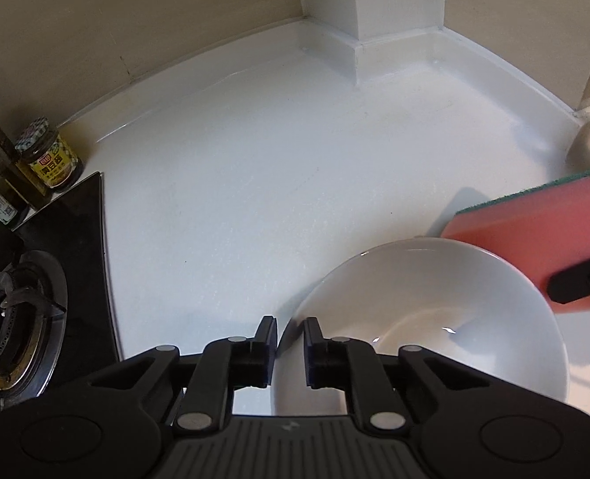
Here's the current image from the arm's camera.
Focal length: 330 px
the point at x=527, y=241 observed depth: 14.8 centimetres
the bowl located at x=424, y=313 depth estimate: 19.9 centimetres
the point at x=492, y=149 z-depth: 30.5 centimetres
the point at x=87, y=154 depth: 41.8 centimetres
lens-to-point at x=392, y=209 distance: 28.3 centimetres
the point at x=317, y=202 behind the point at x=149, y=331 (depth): 4.5 centimetres
